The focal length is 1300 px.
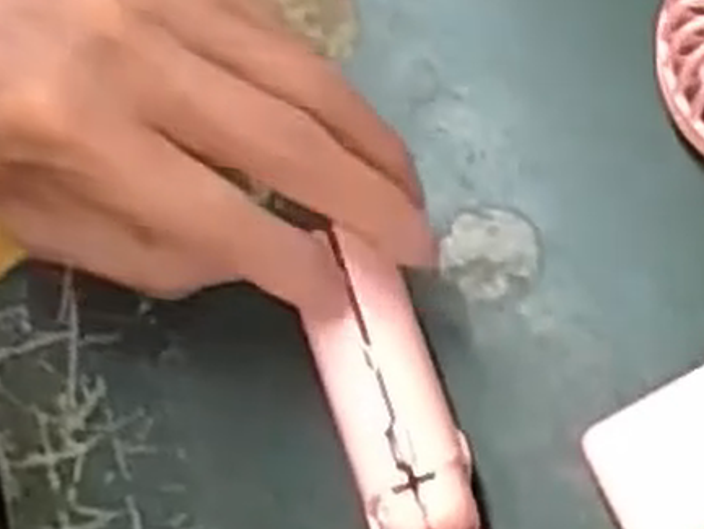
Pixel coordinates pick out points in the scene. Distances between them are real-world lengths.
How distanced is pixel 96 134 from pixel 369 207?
0.067 m

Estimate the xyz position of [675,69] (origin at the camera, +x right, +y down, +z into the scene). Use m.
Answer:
(0.099, -0.060, 0.388)

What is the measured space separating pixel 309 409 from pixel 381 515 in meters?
0.072

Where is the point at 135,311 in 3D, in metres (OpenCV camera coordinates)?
(-0.064, 0.015, 0.424)

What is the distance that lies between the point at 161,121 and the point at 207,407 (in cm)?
11.3

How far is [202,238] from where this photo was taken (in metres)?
0.338

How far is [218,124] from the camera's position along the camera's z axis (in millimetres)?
330

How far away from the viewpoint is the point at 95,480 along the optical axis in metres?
0.410

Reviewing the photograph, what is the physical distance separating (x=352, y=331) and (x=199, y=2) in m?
0.094

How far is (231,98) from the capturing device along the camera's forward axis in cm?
33.2

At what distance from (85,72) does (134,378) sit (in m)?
0.124

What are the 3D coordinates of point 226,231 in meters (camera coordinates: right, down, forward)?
(-0.029, -0.008, 0.335)

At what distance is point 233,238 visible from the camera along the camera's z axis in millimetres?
336

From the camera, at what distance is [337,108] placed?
34.3cm

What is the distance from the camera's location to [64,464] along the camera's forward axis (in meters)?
0.414

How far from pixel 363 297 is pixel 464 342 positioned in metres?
0.060

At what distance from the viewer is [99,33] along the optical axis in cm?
32.3

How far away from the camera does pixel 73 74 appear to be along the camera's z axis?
1.052 ft
